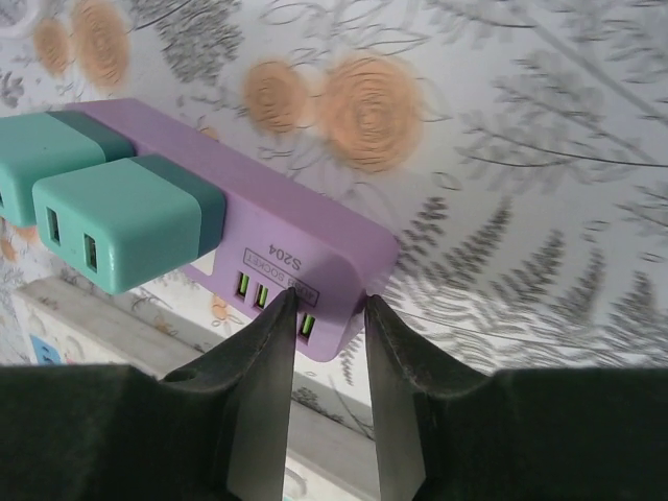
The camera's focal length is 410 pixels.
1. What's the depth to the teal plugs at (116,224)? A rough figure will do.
About 0.12 m from the camera.
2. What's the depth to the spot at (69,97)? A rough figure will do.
About 0.22 m from the camera.
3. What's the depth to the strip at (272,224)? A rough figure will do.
About 0.14 m from the camera.
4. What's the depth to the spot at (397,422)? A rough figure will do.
About 0.07 m from the camera.
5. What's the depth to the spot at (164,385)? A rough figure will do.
About 0.04 m from the camera.
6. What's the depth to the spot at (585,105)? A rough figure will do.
About 0.11 m from the camera.
